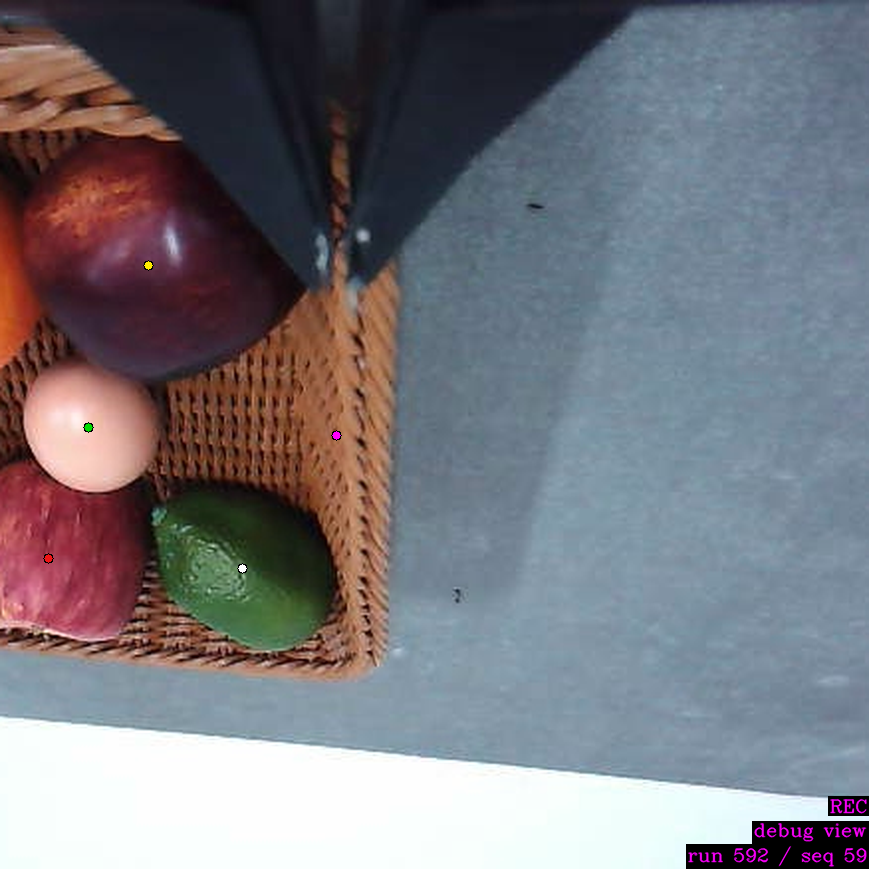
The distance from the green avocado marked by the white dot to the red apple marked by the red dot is 72 millimeters.
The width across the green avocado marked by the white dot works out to 58 millimeters.
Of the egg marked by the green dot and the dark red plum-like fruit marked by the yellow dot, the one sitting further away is the egg.
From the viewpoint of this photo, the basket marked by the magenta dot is 260 millimeters away.
